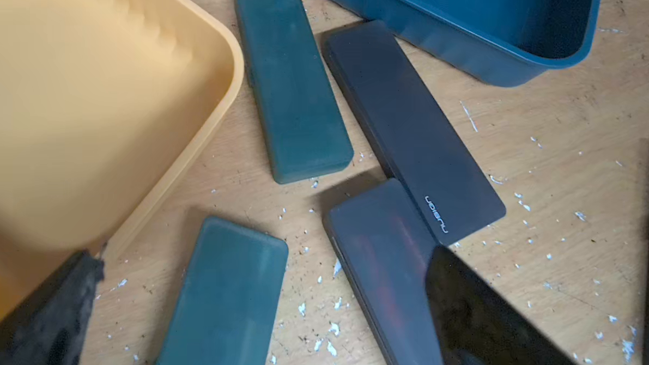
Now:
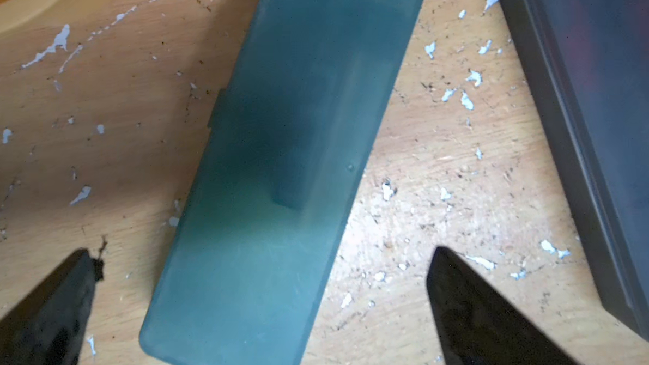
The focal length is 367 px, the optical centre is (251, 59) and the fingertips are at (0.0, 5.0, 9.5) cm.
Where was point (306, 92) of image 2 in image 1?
[212, 356]
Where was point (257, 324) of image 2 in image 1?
out of view
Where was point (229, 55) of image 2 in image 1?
[162, 329]
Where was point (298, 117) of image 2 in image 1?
out of view
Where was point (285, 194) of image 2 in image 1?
out of view
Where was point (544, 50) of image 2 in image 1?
[366, 305]
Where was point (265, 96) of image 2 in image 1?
[185, 362]
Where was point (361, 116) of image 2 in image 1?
out of view
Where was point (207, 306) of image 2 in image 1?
out of view
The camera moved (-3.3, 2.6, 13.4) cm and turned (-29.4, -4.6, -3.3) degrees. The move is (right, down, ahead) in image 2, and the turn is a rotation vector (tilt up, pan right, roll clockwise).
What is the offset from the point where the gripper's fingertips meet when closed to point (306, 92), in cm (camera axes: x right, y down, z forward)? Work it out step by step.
Match in image 1: (212, 356)
Lens distortion: small
With the camera's turn undone = (212, 356) rotated by (29.4, 4.6, 3.3) degrees = (239, 119)
Shift in x = 239 - 306 = -67 px
Pixels from centre = 239 - 251 = -12 px
Depth = (focal length * move right - pixels from centre * move ahead) / shift = (367 * (-3.3) - (-12) * 13.4) / (-67) = (-1211.1 - (-160.8)) / (-67) = -1050.3 / (-67) = 15.7 cm
Right of the camera = (x - centre x) * depth / focal length = (306 - 251) * 15.7 / 367 = 2.4 cm
Down from the camera = (y - centre y) * depth / focal length = (92 - 59) * 15.7 / 367 = 1.4 cm
Offset = (right, down, depth) - fingertips = (2.4, 1.4, 15.7) - (0.0, 5.0, 9.5) = (2.4, -3.6, 6.2) cm
If I closed now, would that point be between the fingertips? no
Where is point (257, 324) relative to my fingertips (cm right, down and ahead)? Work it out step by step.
Match in image 1: out of view, so can't triangulate
Depth by eye: about 15.2 cm
Right of the camera: about 0.2 cm
Down from the camera: about 10.3 cm
Offset = (right, down, depth) - fingertips = (0.2, 10.3, 15.2) - (0.0, 5.0, 9.5) = (0.2, 5.3, 5.7) cm
If I closed now, would that point be between the fingertips? no
